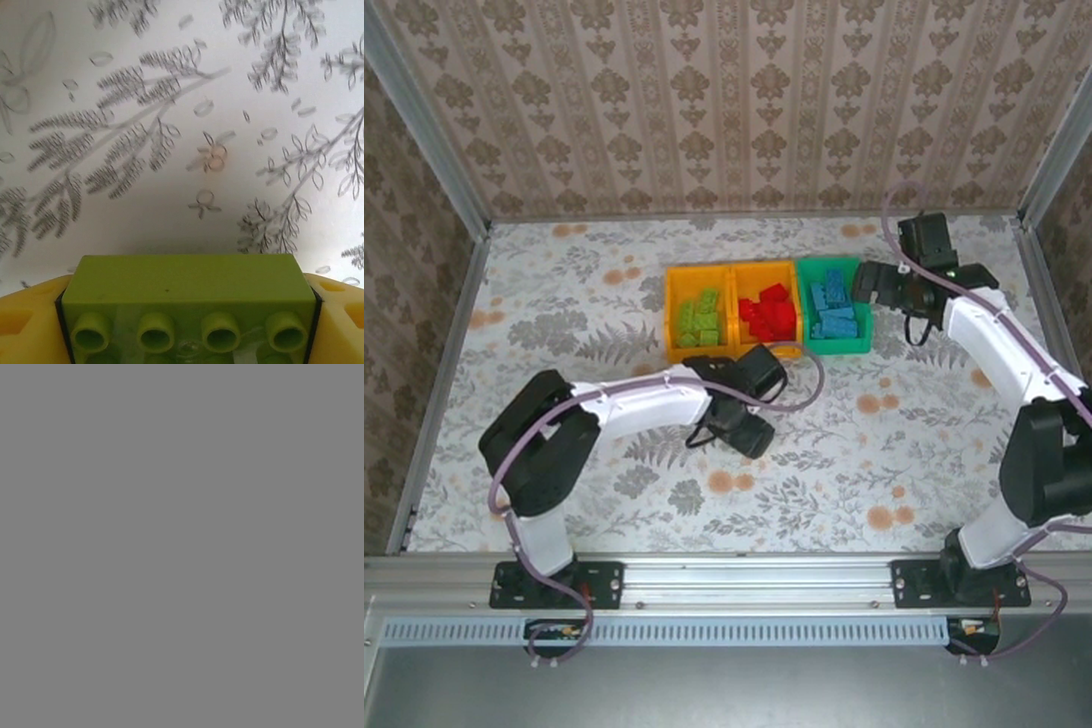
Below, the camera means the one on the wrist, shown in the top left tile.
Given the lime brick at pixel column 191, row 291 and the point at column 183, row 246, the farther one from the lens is the point at column 183, row 246.
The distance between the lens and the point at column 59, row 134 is four inches.
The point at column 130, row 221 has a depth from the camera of four inches.
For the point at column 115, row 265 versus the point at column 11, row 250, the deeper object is the point at column 11, row 250.
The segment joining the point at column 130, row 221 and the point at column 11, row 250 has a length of two inches.
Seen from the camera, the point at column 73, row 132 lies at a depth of four inches.
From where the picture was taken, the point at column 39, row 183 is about four inches away.
